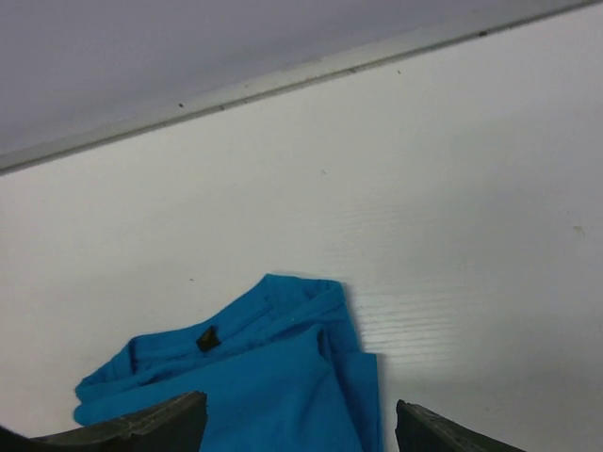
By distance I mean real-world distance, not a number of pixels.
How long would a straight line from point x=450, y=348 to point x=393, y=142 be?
Around 148 mm.
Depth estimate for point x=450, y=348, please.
It's 228 mm away.
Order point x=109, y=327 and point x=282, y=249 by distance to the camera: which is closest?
Going with point x=282, y=249.
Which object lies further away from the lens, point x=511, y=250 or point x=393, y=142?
point x=393, y=142
